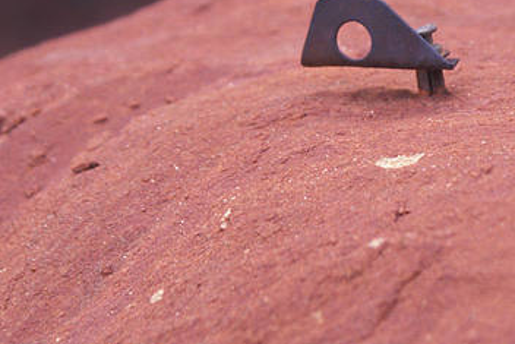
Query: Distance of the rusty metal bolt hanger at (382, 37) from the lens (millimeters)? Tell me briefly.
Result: 483 millimetres from the camera.
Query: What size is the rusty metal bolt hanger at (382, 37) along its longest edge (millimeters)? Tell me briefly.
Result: 72 millimetres end to end.
